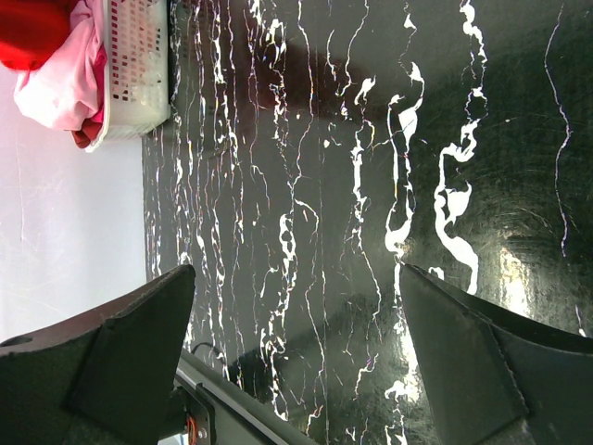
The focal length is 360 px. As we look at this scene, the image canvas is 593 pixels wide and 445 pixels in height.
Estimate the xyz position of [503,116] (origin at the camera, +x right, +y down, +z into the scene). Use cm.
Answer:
(10.4, -5.6, 18.4)

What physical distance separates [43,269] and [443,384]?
0.80 metres

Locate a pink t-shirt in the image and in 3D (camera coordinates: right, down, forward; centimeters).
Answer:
(60, 93), at (-34.2, -19.0, 51.2)

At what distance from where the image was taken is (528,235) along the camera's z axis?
17.6 centimetres

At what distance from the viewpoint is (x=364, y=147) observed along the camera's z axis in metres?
0.26

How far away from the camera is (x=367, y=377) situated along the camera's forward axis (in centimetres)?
26.4

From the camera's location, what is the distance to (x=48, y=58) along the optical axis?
0.51m

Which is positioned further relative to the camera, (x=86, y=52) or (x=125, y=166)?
(x=125, y=166)

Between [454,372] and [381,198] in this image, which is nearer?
[454,372]

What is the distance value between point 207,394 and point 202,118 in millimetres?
390

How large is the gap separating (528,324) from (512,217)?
11.4cm

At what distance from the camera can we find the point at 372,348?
0.854ft

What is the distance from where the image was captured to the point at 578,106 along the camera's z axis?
158mm

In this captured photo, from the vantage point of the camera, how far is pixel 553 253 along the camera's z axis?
6.59 inches

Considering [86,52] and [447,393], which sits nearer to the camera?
[447,393]

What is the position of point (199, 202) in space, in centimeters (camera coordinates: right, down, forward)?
(-14.3, -3.4, 51.6)

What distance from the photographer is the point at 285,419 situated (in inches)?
13.92

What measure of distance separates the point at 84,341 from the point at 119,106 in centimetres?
55.6
